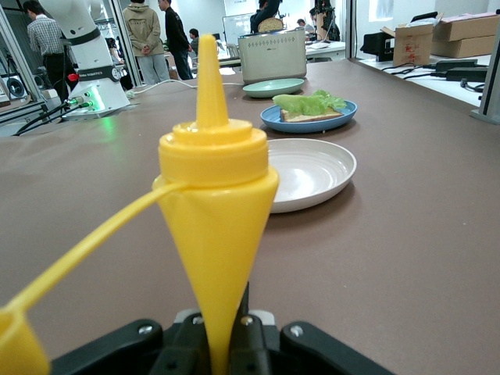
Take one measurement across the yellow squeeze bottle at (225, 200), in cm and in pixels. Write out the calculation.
Actual span ≈ 3.8 cm
Edge pixels: (165, 220), (276, 185)
Span in the image = √((276 - 165)² + (220 - 185)²) = 116 px
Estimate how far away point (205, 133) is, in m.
0.090
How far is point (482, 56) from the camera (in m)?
1.166
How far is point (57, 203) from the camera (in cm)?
43.4
